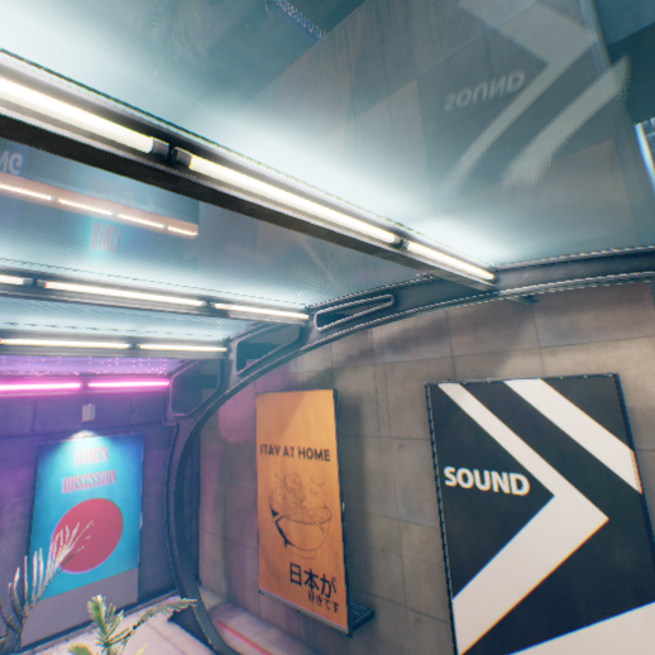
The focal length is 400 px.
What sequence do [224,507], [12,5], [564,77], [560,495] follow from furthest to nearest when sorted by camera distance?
[224,507] → [12,5] → [564,77] → [560,495]

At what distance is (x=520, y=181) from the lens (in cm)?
698

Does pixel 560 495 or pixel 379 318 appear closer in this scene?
pixel 560 495

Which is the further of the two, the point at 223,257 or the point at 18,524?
the point at 223,257

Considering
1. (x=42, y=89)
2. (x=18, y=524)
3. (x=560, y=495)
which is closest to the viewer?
(x=42, y=89)

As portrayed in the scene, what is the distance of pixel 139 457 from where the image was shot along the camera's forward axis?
1176cm

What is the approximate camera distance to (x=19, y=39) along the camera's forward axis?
8.18m

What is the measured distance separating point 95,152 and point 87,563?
1208 centimetres

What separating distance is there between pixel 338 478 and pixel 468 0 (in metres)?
9.91

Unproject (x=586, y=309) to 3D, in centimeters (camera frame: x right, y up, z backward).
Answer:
(389, 30, -625)

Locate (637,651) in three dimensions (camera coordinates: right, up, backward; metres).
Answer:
(3.53, -3.67, -5.05)

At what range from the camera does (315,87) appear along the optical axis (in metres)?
10.8

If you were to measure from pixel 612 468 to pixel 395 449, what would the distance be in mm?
3853

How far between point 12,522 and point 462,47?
571 inches

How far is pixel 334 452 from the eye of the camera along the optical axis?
8.32 m

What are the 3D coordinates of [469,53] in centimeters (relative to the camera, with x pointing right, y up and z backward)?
(280, 542, -772)

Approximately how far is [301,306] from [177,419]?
15.8 feet

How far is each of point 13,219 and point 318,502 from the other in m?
30.8

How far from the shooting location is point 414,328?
27.0ft

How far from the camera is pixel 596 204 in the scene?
20.4 feet

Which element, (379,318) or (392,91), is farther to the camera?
(392,91)

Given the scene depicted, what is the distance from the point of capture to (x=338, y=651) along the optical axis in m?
9.04

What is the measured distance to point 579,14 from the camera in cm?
645
